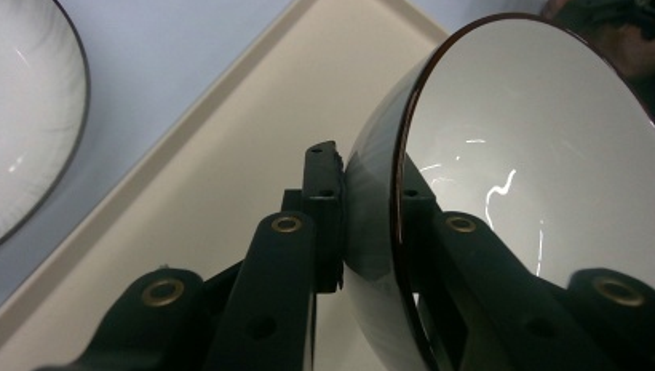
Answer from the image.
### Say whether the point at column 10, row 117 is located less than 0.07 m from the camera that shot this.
Nope

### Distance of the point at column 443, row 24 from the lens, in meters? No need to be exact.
0.29

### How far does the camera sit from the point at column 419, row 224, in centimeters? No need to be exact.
8

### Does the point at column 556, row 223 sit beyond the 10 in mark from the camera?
Nope

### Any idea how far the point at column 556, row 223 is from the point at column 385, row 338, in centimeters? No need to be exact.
9

